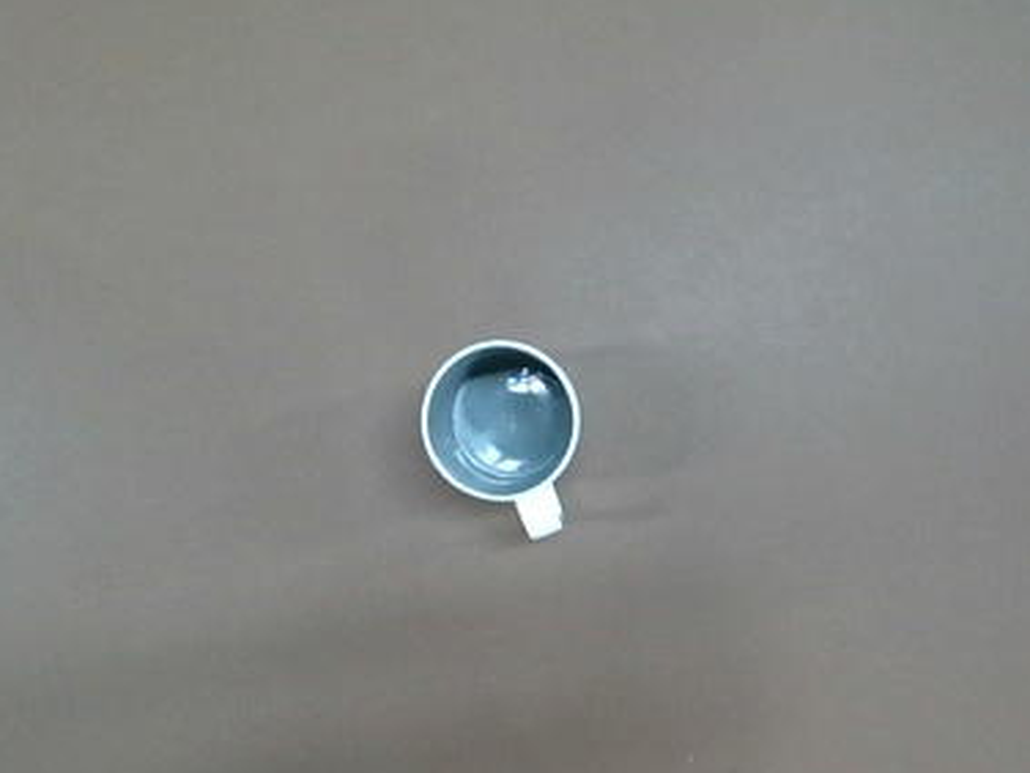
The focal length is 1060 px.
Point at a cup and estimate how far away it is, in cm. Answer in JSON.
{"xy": [502, 404], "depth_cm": 62.8}
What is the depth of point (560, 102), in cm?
62.6
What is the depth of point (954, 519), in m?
0.650
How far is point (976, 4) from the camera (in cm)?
61.6
